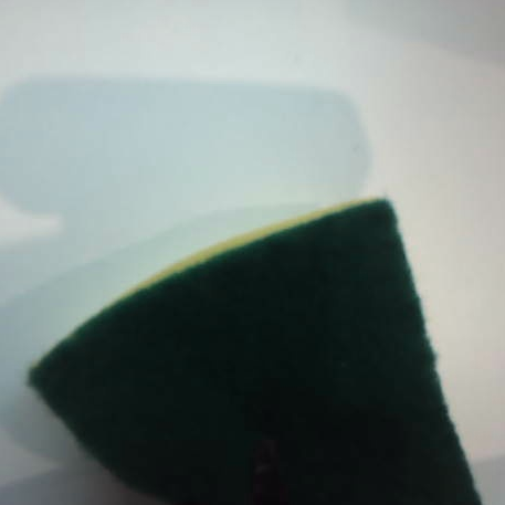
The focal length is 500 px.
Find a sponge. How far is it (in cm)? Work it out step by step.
Location: (283, 337)
Opposite edges: (101, 461), (435, 359)
Size in pixels = √((435 - 101)² + (461 - 359)²) = 349 px
Physical size ≈ 6.8 cm
Distance from the camera = focal length × physical size / size in pixels = 500 × 6.8 / 349 = 9.7 cm
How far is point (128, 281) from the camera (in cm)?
10.4
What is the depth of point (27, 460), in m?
0.097
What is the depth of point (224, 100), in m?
0.113
